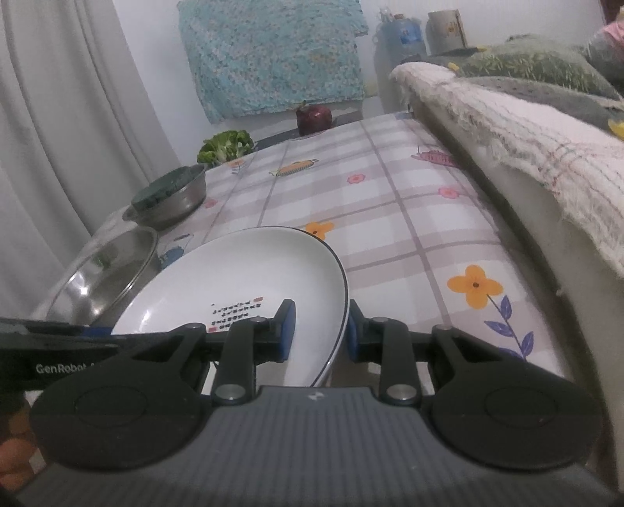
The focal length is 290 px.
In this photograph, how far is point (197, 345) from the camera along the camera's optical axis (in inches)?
3.13

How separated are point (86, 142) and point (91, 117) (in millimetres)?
189

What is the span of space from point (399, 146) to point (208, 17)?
214.9 centimetres

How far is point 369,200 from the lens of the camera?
275mm

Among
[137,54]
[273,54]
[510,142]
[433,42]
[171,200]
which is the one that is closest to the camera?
[510,142]

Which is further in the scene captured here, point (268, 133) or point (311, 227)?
point (268, 133)

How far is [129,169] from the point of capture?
155.1 cm

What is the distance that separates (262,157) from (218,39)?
6.092ft

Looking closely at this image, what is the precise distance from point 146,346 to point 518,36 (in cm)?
84.5

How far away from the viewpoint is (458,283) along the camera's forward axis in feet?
0.534

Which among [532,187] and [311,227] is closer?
[532,187]

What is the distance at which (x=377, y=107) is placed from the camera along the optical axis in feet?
6.368

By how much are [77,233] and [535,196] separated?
1.676 m

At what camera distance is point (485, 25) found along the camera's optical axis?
1.348m

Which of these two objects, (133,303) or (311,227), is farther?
(311,227)

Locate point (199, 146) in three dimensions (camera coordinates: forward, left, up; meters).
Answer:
(1.951, 0.854, 0.666)

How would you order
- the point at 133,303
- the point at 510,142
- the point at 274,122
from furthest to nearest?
the point at 274,122
the point at 510,142
the point at 133,303

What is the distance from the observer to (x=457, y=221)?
213mm

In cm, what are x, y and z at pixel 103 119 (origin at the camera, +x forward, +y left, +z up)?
(134.1, 131.5, 73.4)

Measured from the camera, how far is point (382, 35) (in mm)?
1602

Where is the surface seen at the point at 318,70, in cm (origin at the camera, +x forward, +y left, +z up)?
(181.1, -1.4, 117.6)

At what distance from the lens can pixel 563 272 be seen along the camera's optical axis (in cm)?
12.6

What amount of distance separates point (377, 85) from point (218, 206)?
6.133ft
